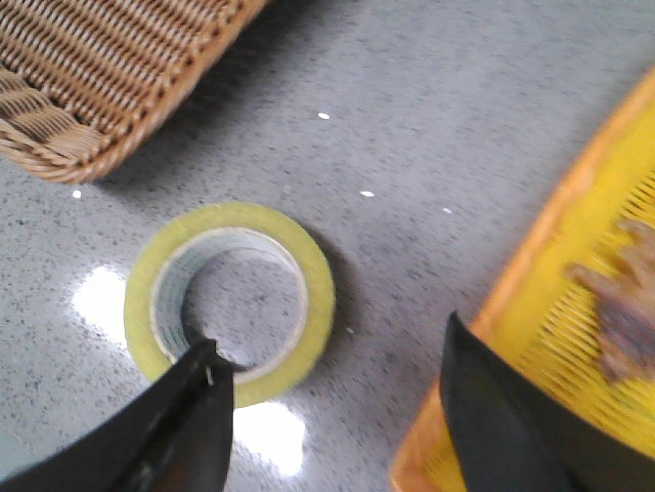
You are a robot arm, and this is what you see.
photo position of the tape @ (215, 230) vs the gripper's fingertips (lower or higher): higher
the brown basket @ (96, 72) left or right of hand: left
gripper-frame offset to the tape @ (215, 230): left by 6.3 cm / down by 2.3 cm / forward by 15.8 cm
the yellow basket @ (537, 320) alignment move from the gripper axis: right by 11.8 cm / down by 7.7 cm
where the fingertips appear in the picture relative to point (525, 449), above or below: above
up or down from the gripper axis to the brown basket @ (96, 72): up
